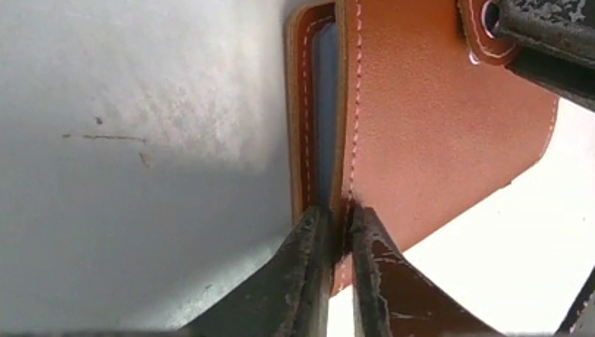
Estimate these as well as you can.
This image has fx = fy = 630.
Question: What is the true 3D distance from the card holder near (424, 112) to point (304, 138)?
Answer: 3.2 cm

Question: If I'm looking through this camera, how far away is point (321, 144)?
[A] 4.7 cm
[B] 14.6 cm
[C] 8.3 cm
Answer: B

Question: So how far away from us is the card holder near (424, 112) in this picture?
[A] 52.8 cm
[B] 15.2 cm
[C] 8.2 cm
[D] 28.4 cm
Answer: B

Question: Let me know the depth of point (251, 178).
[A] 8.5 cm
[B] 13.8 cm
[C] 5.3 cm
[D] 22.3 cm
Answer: B

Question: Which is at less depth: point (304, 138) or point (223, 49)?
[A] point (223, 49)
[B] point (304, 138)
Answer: A

